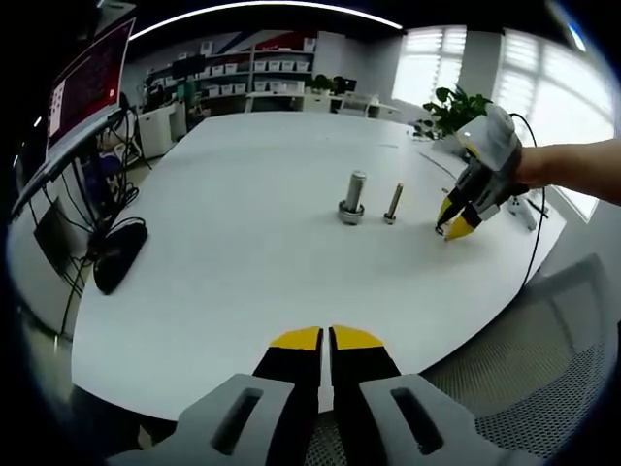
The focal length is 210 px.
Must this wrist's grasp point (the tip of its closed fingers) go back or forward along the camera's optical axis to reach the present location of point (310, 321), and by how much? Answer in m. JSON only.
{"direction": "forward", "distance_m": 0.046}

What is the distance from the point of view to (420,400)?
0.04m

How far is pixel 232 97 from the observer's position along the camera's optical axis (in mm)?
4219

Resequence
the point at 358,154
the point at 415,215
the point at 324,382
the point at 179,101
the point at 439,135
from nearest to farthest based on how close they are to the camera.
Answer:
the point at 324,382 < the point at 415,215 < the point at 358,154 < the point at 439,135 < the point at 179,101

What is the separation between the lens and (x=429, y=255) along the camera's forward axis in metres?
0.25

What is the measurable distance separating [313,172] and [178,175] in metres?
0.29

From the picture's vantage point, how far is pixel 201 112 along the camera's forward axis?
3287 mm

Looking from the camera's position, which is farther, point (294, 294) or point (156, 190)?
point (156, 190)

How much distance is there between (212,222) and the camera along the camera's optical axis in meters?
0.25

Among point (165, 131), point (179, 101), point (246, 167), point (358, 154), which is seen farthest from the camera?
point (179, 101)

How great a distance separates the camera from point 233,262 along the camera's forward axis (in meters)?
0.21

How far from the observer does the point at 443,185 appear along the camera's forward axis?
44.0 cm

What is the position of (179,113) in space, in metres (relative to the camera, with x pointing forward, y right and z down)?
(2.693, -2.741, -2.365)

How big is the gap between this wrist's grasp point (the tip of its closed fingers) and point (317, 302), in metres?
0.06

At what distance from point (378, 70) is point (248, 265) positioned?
19.371 feet

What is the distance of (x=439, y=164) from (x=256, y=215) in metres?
0.60

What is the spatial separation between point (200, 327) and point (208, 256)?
0.284 ft

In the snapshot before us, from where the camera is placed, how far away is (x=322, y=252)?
23.3 cm

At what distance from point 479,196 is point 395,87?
17.239 ft

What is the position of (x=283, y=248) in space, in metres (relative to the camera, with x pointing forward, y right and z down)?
(0.232, -0.043, 0.013)

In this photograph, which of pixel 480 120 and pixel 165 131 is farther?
pixel 165 131

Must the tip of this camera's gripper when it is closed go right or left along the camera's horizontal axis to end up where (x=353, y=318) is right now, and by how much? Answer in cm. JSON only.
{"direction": "right", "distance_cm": 3.2}

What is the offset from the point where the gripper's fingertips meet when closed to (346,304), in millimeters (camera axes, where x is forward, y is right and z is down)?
(63, 26, 14)

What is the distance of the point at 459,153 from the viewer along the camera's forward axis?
795mm

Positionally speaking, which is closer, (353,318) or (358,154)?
(353,318)

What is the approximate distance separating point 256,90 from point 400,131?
5233 mm

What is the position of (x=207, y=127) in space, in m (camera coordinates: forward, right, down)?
(0.657, -0.467, -0.443)
